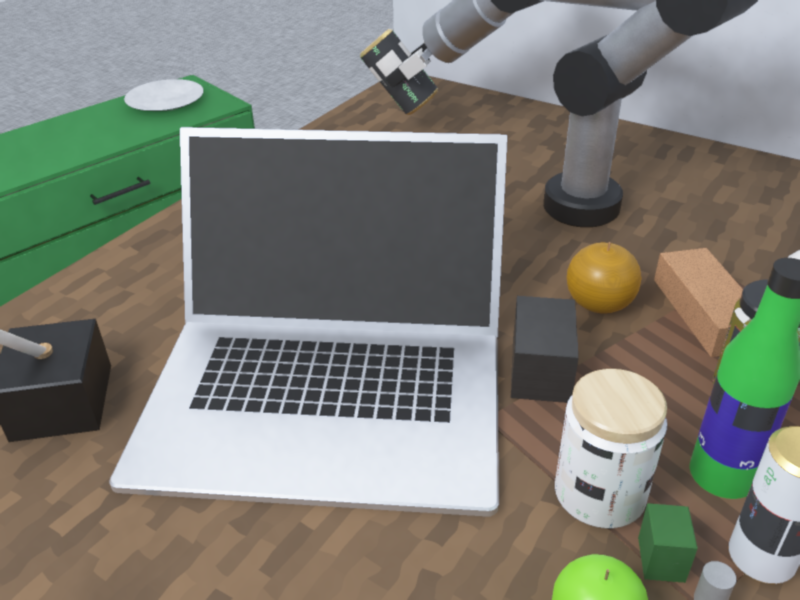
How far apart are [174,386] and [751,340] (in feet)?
1.812

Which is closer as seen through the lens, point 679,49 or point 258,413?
point 258,413

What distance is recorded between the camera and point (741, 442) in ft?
2.168

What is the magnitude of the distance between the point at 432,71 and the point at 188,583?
1106mm

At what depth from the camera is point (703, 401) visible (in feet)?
2.625

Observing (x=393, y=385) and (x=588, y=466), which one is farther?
(x=393, y=385)

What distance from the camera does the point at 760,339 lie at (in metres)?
0.614

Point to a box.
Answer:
(544, 349)

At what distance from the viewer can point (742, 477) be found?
2.249 ft

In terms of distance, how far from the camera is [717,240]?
1036 millimetres

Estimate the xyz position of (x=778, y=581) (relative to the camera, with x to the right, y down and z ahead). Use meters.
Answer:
(0.303, 0.226, 0.629)

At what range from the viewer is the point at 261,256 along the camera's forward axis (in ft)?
2.887

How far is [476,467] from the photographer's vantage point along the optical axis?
0.724 metres

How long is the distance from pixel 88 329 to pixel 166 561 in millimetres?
265

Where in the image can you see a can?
(771, 514)

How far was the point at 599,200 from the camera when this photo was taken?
3.462 ft

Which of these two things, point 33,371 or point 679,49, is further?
point 679,49

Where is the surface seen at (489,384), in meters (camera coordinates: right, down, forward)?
(0.092, 0.087, 0.811)

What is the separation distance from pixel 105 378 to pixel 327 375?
23.5cm
